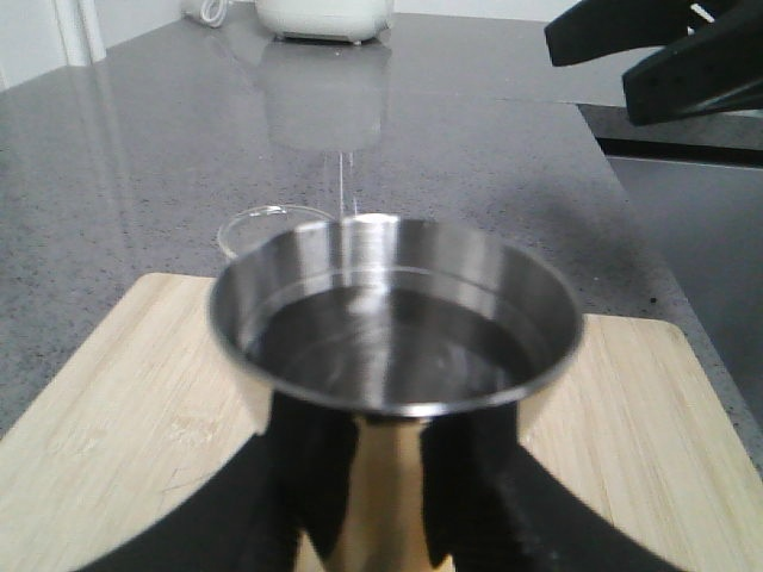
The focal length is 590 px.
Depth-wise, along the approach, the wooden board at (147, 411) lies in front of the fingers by four inches.
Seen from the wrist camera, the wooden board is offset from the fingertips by four inches to the left.
